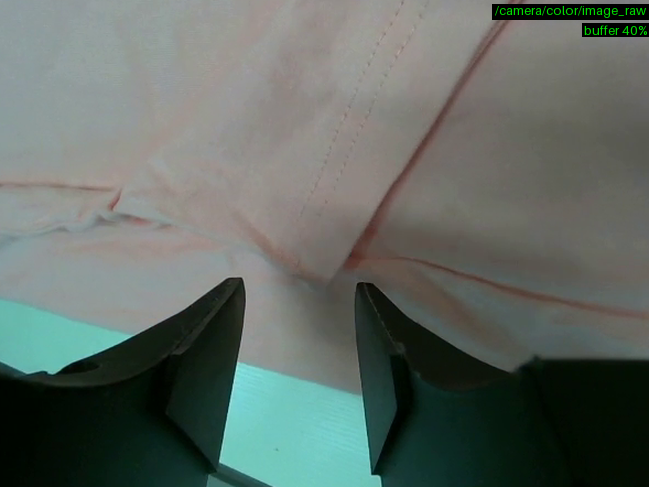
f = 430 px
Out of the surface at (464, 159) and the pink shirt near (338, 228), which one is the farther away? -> the pink shirt near (338, 228)
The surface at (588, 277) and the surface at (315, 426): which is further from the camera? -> the surface at (315, 426)
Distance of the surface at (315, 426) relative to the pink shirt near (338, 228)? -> approx. 4.8 inches
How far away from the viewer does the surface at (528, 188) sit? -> approx. 4.9 inches
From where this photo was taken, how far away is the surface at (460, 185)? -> approx. 5.2 inches
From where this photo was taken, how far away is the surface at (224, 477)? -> approx. 11.6 inches
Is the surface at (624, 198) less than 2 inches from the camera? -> no
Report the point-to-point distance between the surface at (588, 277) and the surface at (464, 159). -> approx. 2.0 inches
